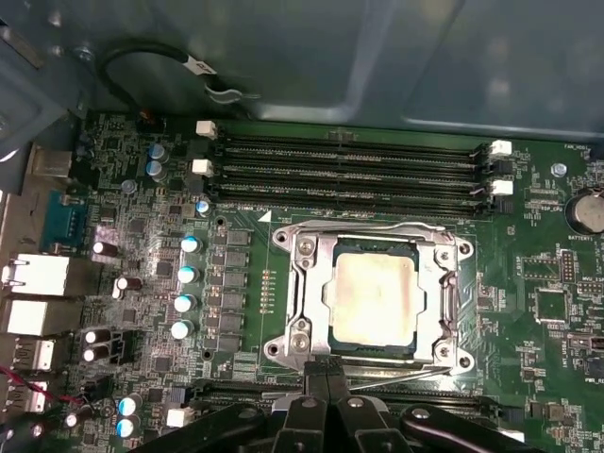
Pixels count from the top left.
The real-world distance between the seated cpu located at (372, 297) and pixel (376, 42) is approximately 0.110 m.
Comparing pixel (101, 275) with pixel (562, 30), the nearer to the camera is pixel (562, 30).
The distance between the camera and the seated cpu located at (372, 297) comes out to 0.180 m.
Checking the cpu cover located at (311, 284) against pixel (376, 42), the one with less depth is pixel (376, 42).
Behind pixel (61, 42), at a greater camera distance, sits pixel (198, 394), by 0.028 m.
